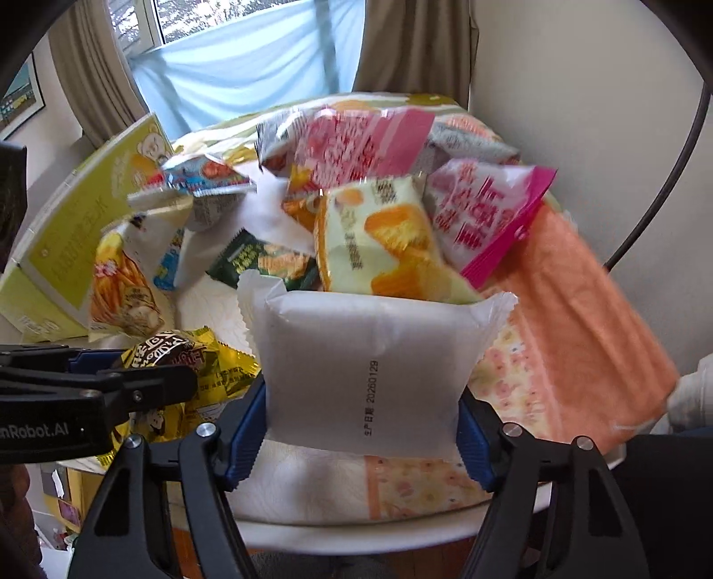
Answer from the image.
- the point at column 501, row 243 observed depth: 0.15 m
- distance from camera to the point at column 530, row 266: 0.15 m
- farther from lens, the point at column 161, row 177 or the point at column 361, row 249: The point at column 161, row 177
